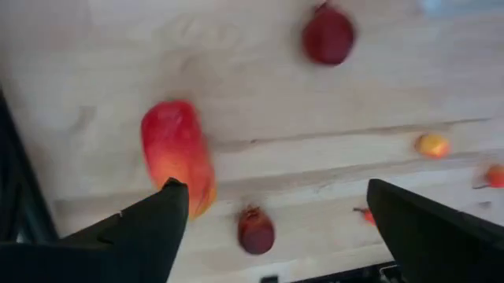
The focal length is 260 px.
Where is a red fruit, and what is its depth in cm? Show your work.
Location: (327, 32)
Edge pixels: (308, 24), (350, 50)
Size in the image = sqrt((350 - 308)**2 + (50 - 24)**2) = 49 px
True size ~ 4.3 cm
Depth = focal length * true size / size in the image = 260 * 4.3 / 49 = 22.8 cm
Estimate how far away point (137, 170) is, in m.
0.266
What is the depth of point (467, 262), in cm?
6.2
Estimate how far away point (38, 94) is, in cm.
22.2
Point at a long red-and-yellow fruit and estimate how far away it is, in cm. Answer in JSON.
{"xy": [176, 148], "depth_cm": 21.7}
